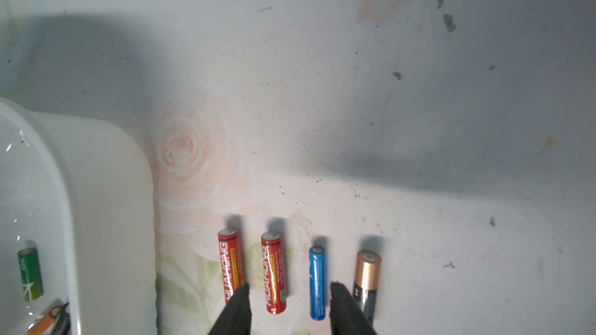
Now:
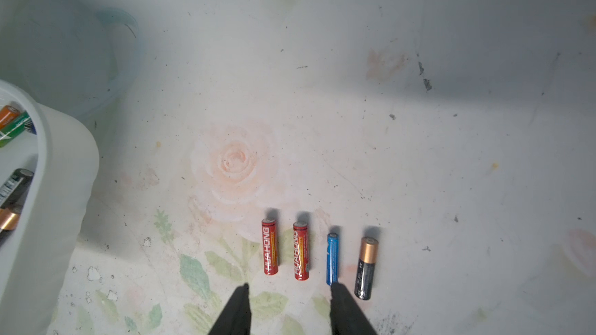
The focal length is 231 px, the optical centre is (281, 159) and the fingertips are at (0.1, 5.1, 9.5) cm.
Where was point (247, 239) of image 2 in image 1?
[203, 257]
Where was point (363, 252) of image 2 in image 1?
[360, 274]
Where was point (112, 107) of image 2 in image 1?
[15, 85]
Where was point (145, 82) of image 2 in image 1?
[54, 47]
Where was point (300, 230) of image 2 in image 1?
[271, 245]
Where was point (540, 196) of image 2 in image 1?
out of view
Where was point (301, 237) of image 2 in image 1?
[272, 255]
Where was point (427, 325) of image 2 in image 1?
out of view
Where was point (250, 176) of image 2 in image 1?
[202, 171]
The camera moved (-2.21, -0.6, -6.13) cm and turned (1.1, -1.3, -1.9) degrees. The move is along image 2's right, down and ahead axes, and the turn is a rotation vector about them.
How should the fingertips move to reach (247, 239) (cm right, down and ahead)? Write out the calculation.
Match in image 1: (203, 257)
Lens distortion: small
With the camera's turn undone = (203, 257) rotated by (-1.1, 1.3, 1.9) degrees = (205, 259)
Parallax in x = 205 - 247 = -42 px
Pixels from centre = 205 - 281 = -76 px
Depth = (focal length × move right - pixels from centre × move ahead) / parallax = (231 × (-2.21) - (-76) × (-6.13)) / (-42) = (-510.51 - 465.88) / (-42) = -976.39 / (-42) = 23.2 cm
Right of the camera ≈ -3.4 cm
Down from the camera ≈ 7.5 cm
Offset = (right, down, depth) - fingertips = (-3.4, 7.5, 23.2) - (0.1, 5.1, 9.5) = (-3.5, 2.4, 13.7) cm
Is that point where the fingertips would close? no
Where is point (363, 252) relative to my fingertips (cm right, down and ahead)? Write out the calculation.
Match in image 1: (360, 274)
Lens distortion: small
With the camera's turn undone = (360, 274) rotated by (-1.1, 1.3, 1.9) degrees = (363, 283)
Parallax in y = 283 - 252 = 31 px
Pixels from centre = 283 - 159 = 124 px
Depth = (focal length × move down - pixels from centre × move ahead) / parallax = (231 × (-0.6) - 124 × (-6.13)) / 31 = (-138.6 - (-760.12)) / 31 = 621.52 / 31 = 20.0 cm
Right of the camera ≈ 7.1 cm
Down from the camera ≈ 7.5 cm
Offset = (right, down, depth) - fingertips = (7.1, 7.5, 20.0) - (0.1, 5.1, 9.5) = (7.0, 2.4, 10.5) cm
Is that point where the fingertips would close? no
